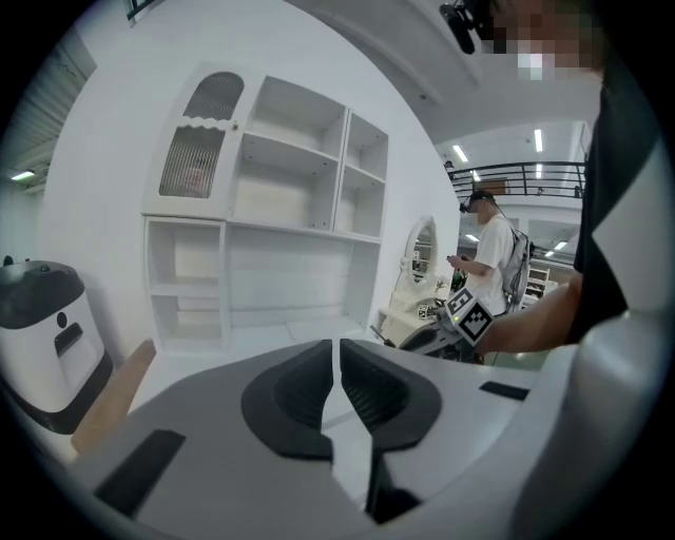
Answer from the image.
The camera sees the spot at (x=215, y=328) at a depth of 62 cm.
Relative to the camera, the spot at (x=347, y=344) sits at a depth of 10 cm.
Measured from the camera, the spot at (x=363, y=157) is 90 cm away.
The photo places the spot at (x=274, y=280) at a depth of 80 cm.
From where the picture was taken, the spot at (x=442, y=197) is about 167 cm away.
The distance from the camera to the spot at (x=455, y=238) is 205 cm.
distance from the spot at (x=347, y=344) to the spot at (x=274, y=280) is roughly 78 cm
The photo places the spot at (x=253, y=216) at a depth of 69 cm.
